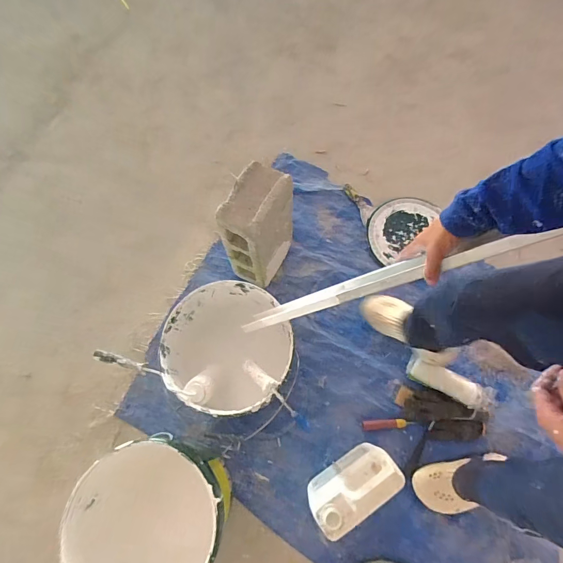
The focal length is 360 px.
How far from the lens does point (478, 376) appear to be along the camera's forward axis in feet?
3.495

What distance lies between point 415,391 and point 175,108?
133.7 centimetres

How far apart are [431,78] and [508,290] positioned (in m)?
1.319

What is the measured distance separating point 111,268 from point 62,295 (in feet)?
0.586

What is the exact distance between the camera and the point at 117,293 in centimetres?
119.6

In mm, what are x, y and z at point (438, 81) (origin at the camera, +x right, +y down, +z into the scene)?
(656, -835, 1509)

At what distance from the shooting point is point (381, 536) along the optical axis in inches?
36.18

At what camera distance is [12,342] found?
45.66 inches

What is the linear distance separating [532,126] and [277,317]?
5.152ft

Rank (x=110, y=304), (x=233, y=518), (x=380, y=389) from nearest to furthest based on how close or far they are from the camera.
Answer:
(x=233, y=518)
(x=380, y=389)
(x=110, y=304)

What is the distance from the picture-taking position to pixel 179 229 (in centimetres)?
125.7

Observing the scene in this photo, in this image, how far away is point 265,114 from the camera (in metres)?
1.366

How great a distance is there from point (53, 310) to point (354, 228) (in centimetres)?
104.0

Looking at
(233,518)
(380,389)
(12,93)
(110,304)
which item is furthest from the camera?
(12,93)

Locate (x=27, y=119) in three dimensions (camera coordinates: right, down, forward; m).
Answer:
(-0.998, -0.637, 1.414)

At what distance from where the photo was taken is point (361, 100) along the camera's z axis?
1431 millimetres

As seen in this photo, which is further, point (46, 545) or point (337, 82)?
point (337, 82)

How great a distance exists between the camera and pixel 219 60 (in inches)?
58.77

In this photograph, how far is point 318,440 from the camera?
1.013m

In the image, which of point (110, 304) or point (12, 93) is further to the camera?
point (12, 93)

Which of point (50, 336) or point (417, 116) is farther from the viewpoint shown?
point (417, 116)

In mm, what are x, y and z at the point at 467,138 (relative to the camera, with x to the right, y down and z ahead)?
(776, -597, 1506)

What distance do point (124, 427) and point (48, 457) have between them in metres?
0.229
